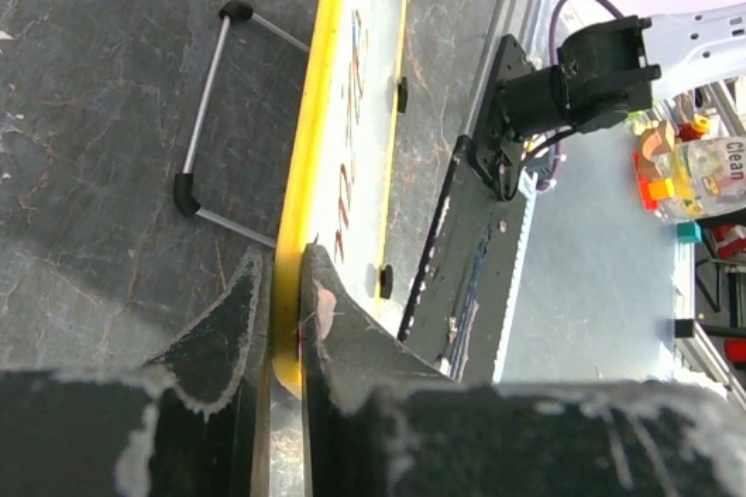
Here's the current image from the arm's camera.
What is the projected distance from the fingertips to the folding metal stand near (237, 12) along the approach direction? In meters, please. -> 0.269 m from the fingertips.
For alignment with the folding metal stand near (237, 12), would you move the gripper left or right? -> Left, no doubt.
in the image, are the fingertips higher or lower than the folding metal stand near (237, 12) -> In the image, the fingertips appear lower than the folding metal stand near (237, 12).
